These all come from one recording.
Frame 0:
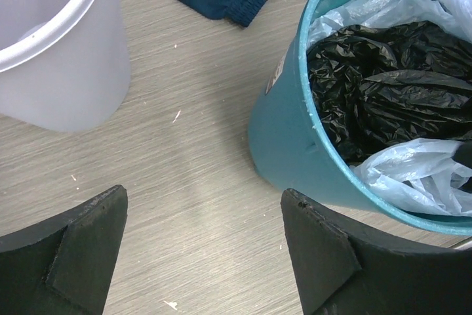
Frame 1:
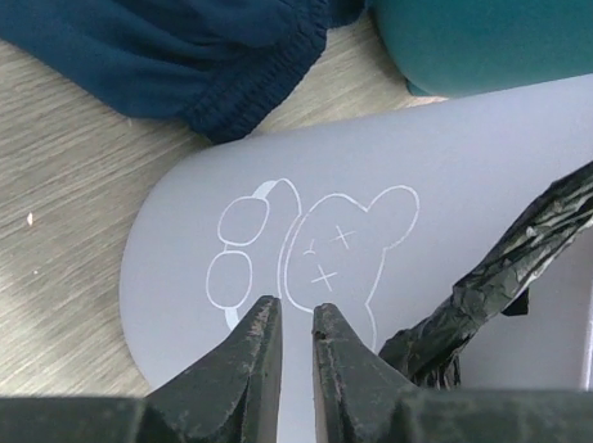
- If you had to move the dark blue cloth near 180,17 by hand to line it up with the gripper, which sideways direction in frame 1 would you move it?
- Right.
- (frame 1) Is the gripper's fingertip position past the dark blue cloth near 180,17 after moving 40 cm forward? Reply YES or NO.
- YES.
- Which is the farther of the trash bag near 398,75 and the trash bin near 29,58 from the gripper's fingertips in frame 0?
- The trash bag.
